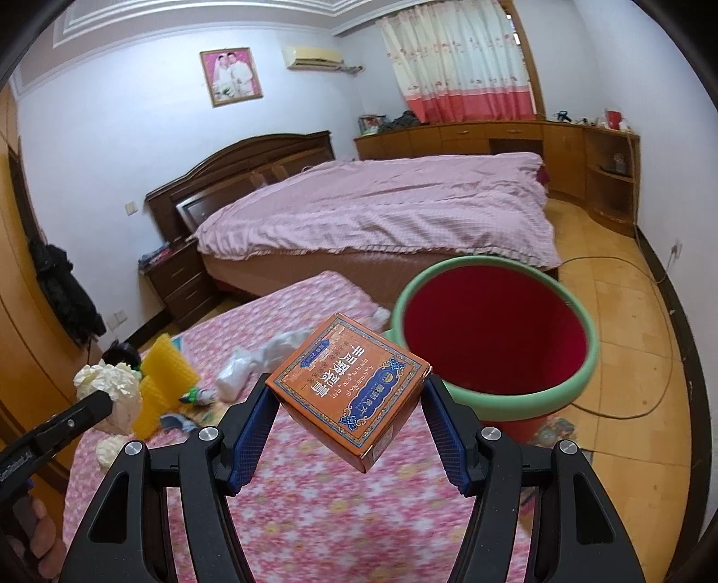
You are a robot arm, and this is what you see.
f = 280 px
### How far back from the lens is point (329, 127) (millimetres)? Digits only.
2748

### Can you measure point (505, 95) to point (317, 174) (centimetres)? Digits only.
223.6

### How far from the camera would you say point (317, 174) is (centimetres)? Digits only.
220.3

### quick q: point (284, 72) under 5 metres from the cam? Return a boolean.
True

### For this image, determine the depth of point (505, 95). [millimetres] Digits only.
1959

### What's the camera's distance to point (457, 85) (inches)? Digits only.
85.1

